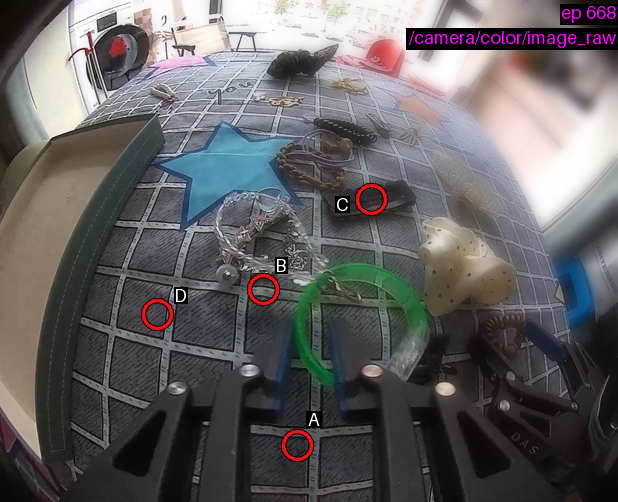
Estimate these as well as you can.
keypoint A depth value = 10.0 centimeters
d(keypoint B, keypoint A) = 9.2 centimeters
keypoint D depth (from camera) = 11.8 centimeters
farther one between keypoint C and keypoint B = keypoint C
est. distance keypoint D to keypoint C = 17.0 centimeters
